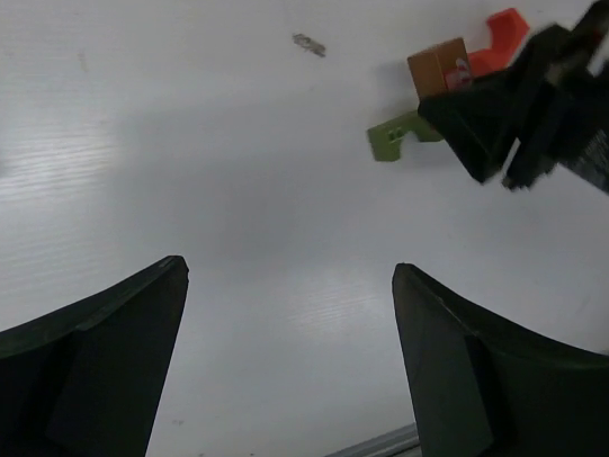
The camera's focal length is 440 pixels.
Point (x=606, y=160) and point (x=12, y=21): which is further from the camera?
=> point (x=12, y=21)
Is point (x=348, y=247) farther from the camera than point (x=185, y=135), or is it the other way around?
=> point (x=348, y=247)
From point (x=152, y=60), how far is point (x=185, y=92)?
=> 1.3 in
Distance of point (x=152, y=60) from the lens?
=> 12.8 in
